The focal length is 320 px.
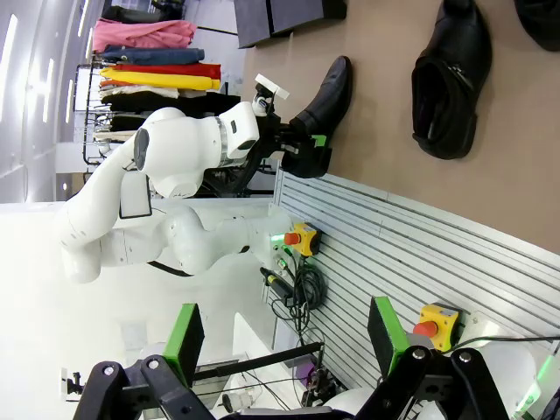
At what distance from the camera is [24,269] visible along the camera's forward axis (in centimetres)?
96.4

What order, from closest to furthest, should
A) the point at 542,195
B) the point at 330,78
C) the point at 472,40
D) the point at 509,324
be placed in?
the point at 542,195 < the point at 472,40 < the point at 509,324 < the point at 330,78

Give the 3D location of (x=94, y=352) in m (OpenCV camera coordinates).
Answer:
(-0.830, 0.604, 1.154)

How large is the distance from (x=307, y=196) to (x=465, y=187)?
0.62 metres

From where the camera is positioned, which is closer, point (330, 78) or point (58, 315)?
point (330, 78)

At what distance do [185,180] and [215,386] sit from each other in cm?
110.1

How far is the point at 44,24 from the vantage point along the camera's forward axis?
8.836 feet

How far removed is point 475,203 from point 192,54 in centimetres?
191.8

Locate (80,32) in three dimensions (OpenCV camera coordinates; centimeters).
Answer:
(-286.0, -262.1, 333.8)

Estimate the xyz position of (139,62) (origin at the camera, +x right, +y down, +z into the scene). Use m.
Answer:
(-0.898, -0.975, 1.713)

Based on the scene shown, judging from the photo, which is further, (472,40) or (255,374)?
(255,374)

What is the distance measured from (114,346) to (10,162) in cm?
289.6

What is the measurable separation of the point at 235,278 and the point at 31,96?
3575 mm

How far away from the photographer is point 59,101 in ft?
10.27

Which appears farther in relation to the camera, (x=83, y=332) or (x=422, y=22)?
(x=83, y=332)

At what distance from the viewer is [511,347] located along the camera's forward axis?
0.42m

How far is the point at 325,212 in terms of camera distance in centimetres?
93.0

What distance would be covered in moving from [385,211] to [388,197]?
0.115 ft

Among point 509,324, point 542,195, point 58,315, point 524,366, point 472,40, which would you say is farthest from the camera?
point 58,315

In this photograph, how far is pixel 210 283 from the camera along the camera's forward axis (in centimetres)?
138.9

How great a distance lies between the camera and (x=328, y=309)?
0.93 m

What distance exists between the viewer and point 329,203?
913mm

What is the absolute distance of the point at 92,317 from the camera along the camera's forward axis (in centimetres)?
113.7
